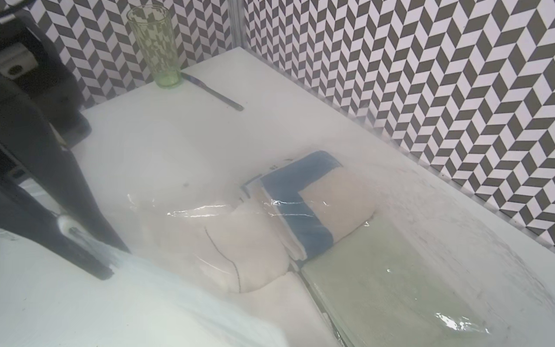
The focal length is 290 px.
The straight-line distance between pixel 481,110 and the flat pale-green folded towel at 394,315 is thirty-three centimetres.
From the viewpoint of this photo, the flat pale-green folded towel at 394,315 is thirty-nine centimetres away.
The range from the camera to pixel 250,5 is seventy-eight centimetres.
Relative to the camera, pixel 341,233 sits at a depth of forty-seven centimetres.
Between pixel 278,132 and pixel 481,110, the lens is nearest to pixel 481,110.
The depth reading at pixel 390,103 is fifty-nine centimetres.
